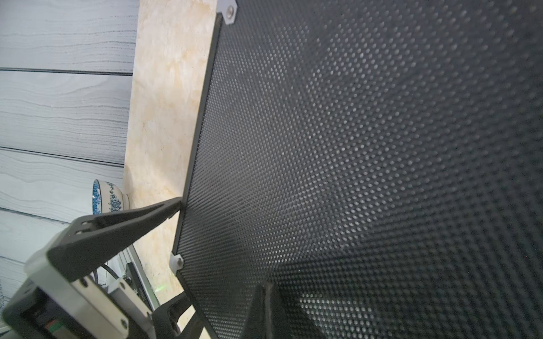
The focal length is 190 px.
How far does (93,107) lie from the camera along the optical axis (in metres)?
0.443

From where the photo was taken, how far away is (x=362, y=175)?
0.070 meters

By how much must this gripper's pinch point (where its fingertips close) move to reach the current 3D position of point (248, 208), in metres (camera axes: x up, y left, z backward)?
(0.033, 0.012, -0.013)

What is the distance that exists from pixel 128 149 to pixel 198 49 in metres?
0.339

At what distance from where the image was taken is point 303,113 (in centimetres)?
8.3

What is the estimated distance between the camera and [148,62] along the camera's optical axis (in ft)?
1.147

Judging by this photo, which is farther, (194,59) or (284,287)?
(194,59)

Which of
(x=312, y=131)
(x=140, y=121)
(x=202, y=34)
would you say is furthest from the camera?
(x=140, y=121)

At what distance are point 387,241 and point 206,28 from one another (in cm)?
27.4

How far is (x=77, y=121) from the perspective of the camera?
0.441m

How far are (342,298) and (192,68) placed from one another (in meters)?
0.281

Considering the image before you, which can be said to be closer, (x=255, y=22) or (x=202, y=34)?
(x=255, y=22)

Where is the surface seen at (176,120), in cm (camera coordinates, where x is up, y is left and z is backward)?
(7.8, 13.7, -28.4)

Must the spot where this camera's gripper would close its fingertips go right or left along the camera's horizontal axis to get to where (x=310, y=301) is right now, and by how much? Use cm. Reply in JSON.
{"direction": "right", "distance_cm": 1.8}

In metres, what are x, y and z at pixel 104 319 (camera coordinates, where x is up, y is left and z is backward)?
(-0.077, 0.094, -0.108)

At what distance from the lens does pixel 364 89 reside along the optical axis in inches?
2.66

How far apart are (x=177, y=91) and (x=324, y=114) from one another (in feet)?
0.893

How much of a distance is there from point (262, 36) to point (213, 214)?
0.103 meters

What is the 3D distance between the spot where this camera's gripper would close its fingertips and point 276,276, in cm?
0.5

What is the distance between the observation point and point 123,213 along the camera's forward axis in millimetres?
145

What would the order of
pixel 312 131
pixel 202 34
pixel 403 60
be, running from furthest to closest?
pixel 202 34 > pixel 312 131 > pixel 403 60

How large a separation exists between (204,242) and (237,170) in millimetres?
58

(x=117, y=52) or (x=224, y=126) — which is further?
(x=117, y=52)

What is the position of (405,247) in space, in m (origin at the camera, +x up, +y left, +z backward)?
(-0.022, -0.046, -0.064)

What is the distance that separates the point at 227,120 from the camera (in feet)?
0.388

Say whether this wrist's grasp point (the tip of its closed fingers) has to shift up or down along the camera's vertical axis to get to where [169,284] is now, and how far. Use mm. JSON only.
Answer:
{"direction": "down", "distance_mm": 114}

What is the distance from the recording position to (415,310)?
0.062m
